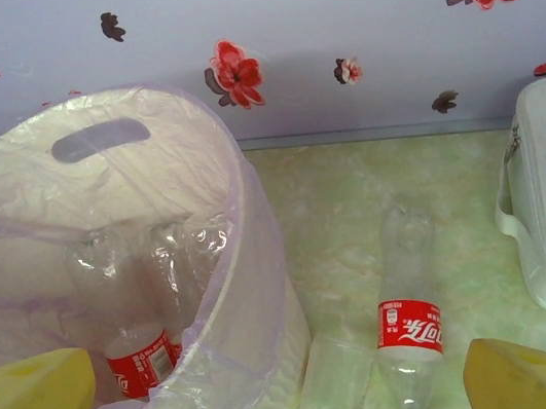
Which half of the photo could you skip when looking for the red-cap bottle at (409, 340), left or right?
left

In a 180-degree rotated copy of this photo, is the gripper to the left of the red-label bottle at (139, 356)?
yes

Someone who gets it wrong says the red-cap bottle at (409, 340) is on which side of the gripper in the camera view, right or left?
left

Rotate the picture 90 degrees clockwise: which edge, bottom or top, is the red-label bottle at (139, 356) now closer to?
top

